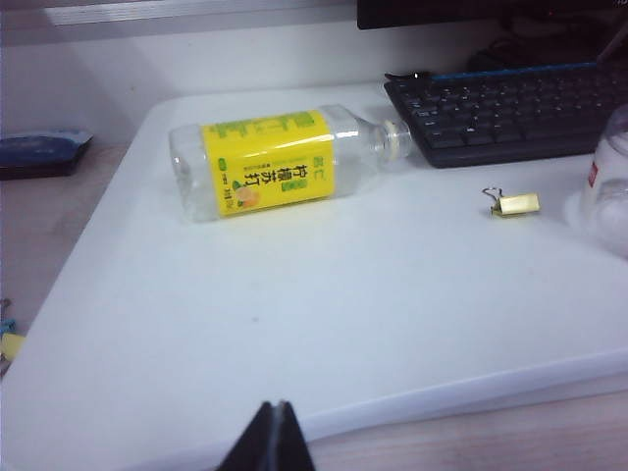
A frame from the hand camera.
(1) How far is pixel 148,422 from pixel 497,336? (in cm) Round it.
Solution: 17 cm
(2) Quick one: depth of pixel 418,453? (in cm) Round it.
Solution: 24 cm
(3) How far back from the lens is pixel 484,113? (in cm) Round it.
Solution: 39 cm
